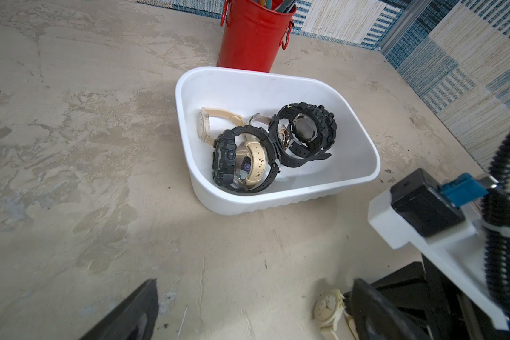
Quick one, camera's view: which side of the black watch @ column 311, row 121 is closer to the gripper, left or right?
Left
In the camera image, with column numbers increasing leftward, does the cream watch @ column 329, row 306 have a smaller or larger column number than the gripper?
Smaller
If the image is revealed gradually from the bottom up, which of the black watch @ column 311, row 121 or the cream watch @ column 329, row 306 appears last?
The black watch
